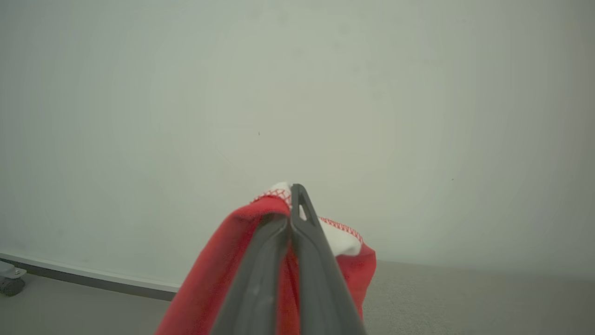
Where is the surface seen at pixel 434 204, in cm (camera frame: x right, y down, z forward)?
(38.8, 5.8, 64.0)

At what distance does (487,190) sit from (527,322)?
1.210 ft

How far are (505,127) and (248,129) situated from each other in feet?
2.231

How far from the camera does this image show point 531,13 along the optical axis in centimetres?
49.5

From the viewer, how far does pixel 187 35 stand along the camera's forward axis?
55.7 cm

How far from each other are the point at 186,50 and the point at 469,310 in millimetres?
835

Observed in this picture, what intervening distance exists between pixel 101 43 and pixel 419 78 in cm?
82.8

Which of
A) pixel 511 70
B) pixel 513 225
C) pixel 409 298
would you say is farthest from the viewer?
pixel 513 225

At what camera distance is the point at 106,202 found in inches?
26.06

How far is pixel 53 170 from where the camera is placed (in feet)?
2.109

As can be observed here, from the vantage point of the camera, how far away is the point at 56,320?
59.2cm

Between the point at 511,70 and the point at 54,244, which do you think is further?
the point at 54,244

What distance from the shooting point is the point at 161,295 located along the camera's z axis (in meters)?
0.722

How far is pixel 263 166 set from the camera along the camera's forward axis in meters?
0.631

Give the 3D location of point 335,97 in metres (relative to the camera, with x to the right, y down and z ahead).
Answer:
(0.095, -0.224, 0.582)

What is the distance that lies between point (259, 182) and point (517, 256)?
812 mm

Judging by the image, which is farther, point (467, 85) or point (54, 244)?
point (54, 244)

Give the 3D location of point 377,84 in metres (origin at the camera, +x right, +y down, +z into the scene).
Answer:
(0.198, -0.252, 0.570)

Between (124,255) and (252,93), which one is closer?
(252,93)

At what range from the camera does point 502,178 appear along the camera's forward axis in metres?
0.611

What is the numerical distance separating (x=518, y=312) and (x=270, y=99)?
27.03 inches

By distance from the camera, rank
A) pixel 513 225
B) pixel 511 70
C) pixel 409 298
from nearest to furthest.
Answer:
pixel 409 298 → pixel 511 70 → pixel 513 225

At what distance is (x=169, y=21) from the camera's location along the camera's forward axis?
55.0cm
